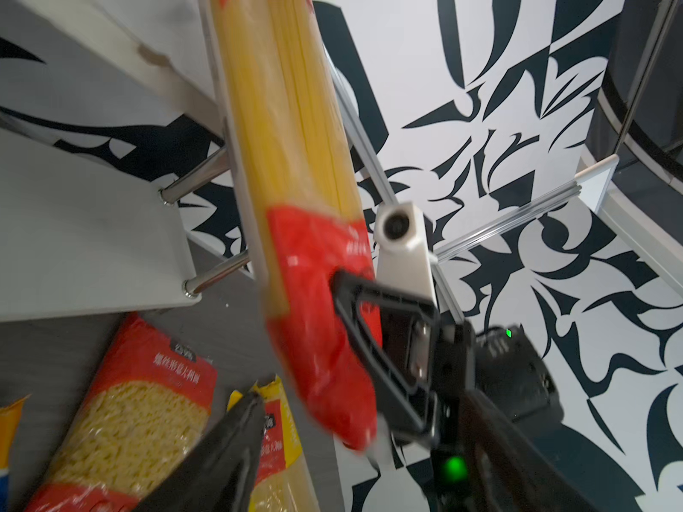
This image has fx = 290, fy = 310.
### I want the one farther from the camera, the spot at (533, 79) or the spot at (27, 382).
spot at (533, 79)

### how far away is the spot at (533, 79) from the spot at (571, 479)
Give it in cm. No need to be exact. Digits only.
80

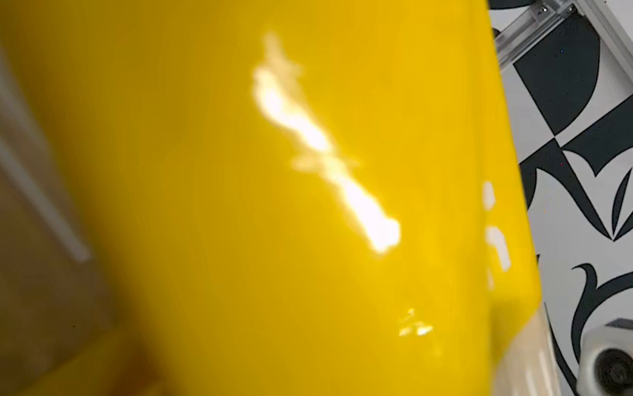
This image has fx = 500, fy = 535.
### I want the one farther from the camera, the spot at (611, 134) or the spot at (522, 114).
spot at (522, 114)

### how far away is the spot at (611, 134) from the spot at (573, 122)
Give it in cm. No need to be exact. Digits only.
6

